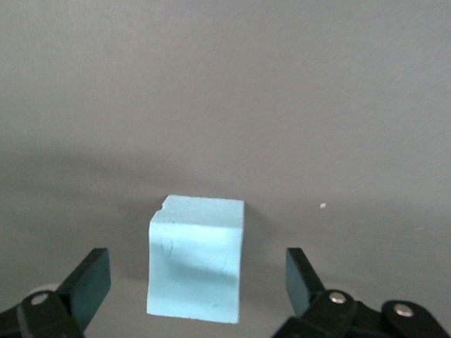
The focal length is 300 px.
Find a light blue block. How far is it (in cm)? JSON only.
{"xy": [196, 232], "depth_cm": 17.0}
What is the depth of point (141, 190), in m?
0.240
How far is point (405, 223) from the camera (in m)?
0.227
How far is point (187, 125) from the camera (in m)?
0.230
